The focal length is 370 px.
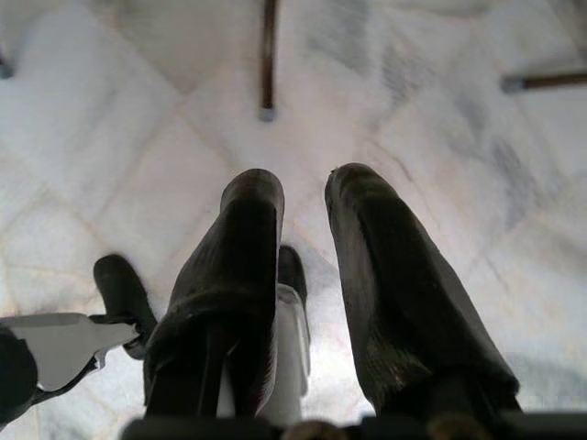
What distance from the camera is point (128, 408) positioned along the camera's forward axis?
2.137 feet

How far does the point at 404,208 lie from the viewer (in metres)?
0.09

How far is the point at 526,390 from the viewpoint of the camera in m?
0.65

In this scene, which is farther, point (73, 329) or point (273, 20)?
point (273, 20)

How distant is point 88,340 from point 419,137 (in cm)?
57.2

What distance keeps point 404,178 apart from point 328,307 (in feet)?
0.85

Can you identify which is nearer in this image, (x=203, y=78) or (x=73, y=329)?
(x=73, y=329)

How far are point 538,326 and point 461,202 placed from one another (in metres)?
0.27

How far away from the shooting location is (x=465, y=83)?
2.033 feet

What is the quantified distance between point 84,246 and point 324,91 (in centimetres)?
49.8

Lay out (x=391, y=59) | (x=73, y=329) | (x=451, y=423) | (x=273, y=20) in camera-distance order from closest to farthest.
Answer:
(x=451, y=423) → (x=73, y=329) → (x=273, y=20) → (x=391, y=59)

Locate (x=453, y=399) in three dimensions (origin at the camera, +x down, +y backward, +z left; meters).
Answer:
(0.035, -0.068, -0.031)

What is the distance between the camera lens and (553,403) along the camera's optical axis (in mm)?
653

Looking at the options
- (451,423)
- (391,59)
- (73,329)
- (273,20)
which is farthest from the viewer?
(391,59)

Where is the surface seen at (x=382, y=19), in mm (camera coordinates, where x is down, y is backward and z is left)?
(-326, -618, -156)

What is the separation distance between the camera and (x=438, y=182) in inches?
24.71

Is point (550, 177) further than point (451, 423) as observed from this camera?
Yes

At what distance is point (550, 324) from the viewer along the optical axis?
641 millimetres

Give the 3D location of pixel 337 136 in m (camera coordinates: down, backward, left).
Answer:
(-0.131, -0.626, -0.082)

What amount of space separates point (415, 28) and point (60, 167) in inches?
25.82

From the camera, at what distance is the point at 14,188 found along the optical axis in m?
0.64

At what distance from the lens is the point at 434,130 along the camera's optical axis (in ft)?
2.05

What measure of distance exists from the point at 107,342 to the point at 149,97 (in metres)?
0.40
